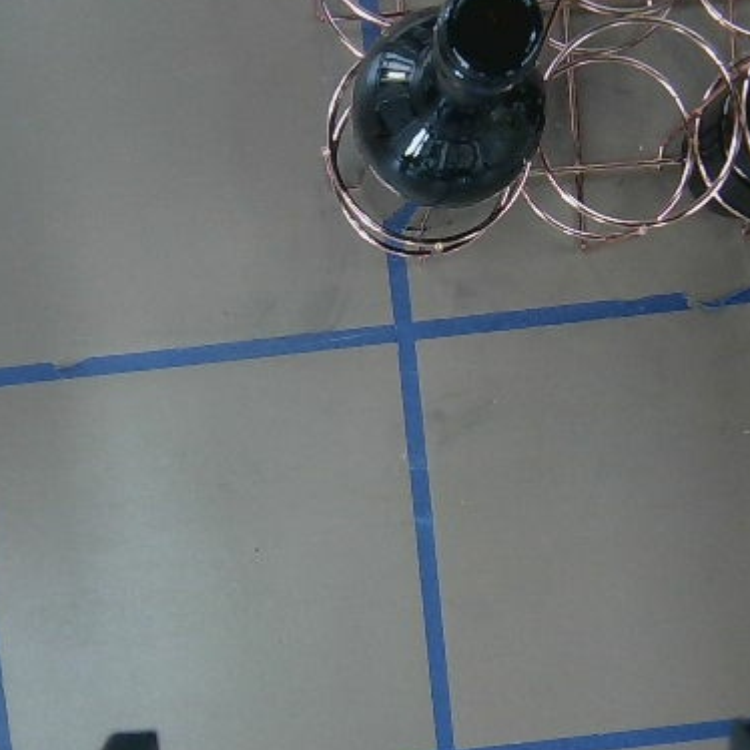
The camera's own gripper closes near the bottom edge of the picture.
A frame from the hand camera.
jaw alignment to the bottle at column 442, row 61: 0 inches to the right; 5 inches up
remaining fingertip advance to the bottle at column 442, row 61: 4 inches
